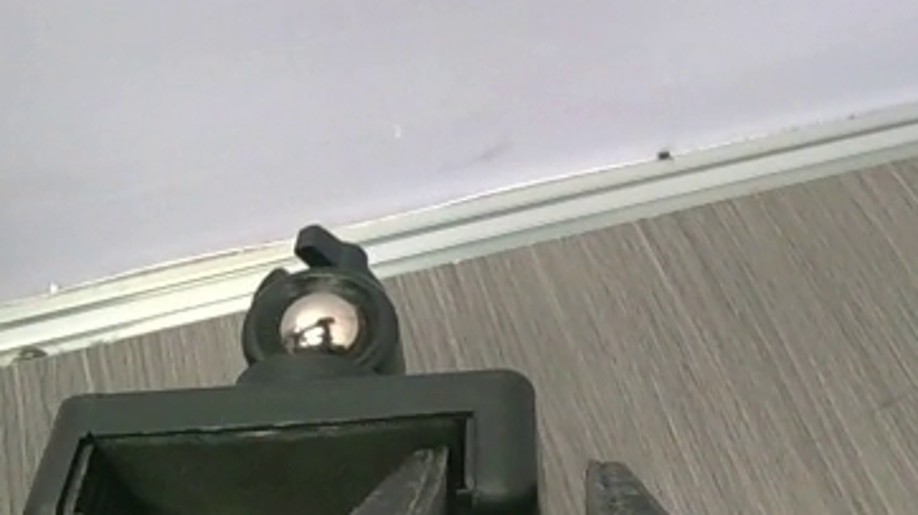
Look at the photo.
Q1. Please say distance from gripper finger tip until the shiny ball joint seen at (315,320). Use meters.
A1. About 0.048 meters from the shiny ball joint seen at (315,320).

